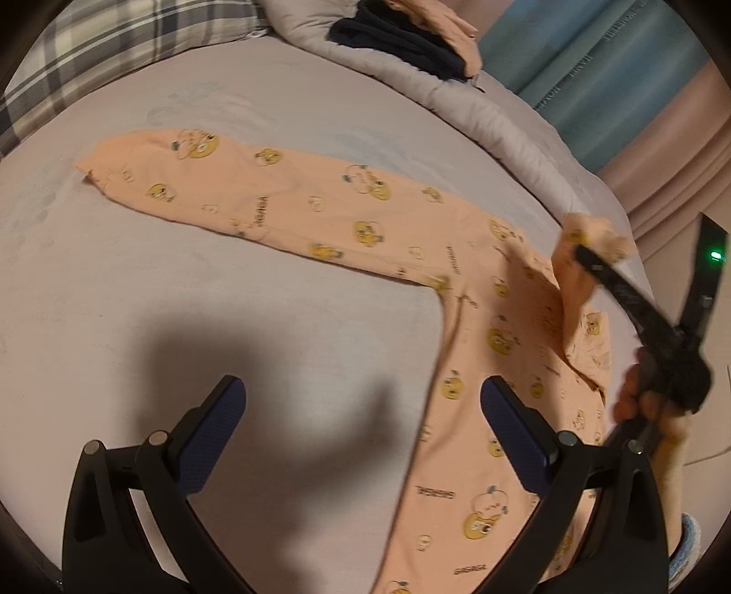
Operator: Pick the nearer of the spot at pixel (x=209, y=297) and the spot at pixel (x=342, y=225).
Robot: The nearer one is the spot at pixel (x=209, y=297).
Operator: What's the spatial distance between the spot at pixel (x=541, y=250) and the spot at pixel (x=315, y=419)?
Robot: About 0.361 m, straight-line.
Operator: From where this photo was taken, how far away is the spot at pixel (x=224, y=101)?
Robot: Looks like 0.208 m.
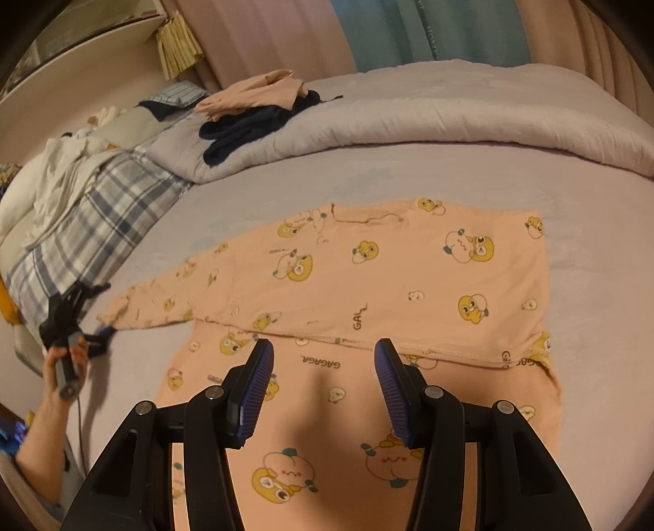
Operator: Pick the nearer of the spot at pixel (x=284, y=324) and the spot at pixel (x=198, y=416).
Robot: The nearer one is the spot at pixel (x=198, y=416).
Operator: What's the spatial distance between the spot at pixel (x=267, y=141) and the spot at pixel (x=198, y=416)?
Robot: About 0.519 m, straight-line.
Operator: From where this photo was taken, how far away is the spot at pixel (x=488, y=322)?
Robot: Looks like 0.132 m.
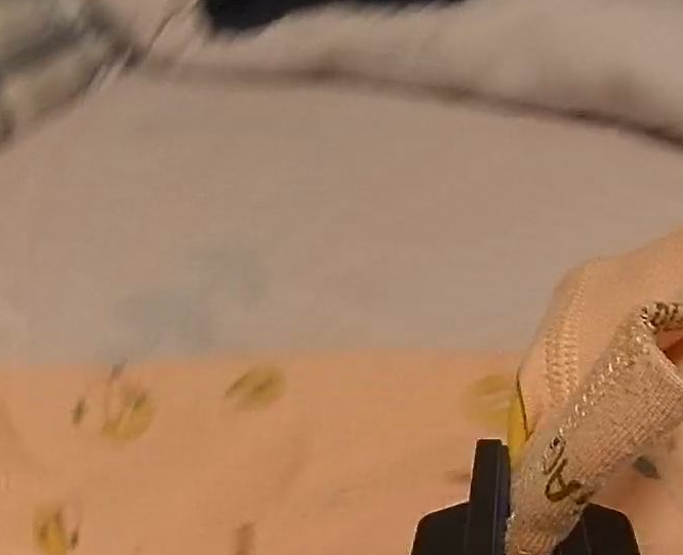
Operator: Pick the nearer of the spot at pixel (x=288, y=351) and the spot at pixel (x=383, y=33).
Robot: The nearer one is the spot at pixel (x=288, y=351).
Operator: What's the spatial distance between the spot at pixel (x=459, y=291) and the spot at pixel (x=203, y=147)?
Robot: About 0.230 m, straight-line.
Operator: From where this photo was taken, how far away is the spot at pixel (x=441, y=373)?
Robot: Looks like 0.221 m.
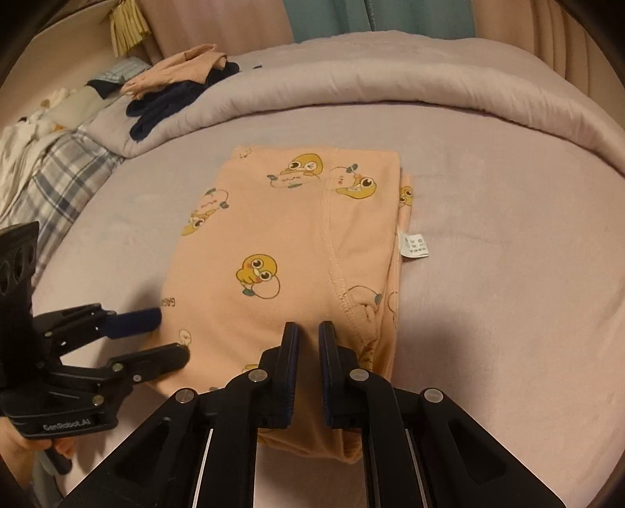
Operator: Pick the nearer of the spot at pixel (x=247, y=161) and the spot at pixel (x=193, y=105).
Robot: The nearer one is the spot at pixel (x=247, y=161).
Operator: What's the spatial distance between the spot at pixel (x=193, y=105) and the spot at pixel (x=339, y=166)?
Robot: About 0.421 m, straight-line.
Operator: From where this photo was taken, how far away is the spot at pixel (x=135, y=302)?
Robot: Looks like 0.169 m.
